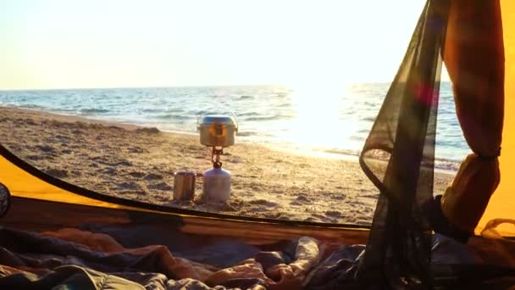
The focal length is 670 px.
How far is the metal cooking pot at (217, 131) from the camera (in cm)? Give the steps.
Endpoints: (197, 129), (237, 129)
Physical size ≈ 16.1 cm
Size in the image = 237 - 197 = 40 px
Depth = focal length · physical size / size in the image = 670 · 16.1 / 40 = 269.7 cm
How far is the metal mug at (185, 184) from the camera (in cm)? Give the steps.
Endpoints: (184, 171), (184, 201)
Physical size ≈ 11.9 cm
Size in the image = 201 - 171 = 30 px
Depth = focal length · physical size / size in the image = 670 · 11.9 / 30 = 265.8 cm
